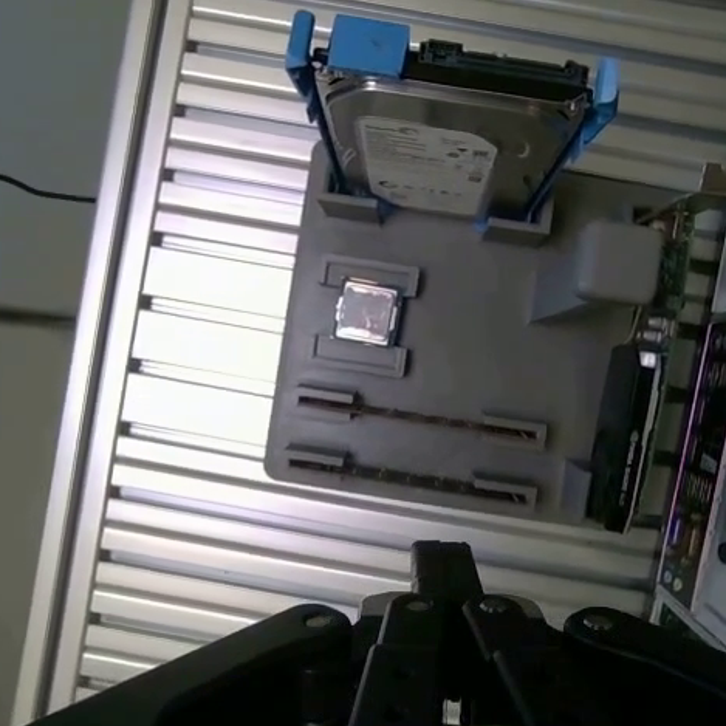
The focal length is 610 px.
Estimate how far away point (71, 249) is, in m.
1.178
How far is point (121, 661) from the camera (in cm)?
37.6
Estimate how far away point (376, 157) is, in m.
0.283
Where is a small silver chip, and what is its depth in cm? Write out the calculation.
Location: (369, 307)
Opposite edges: (336, 307), (397, 318)
Apparent size = sqrt((397 - 336)**2 + (318 - 307)**2) = 62 px
Real size ~ 3.5 cm
Distance from the camera = focal length * real size / apparent size = 610 * 3.5 / 62 = 34.4 cm
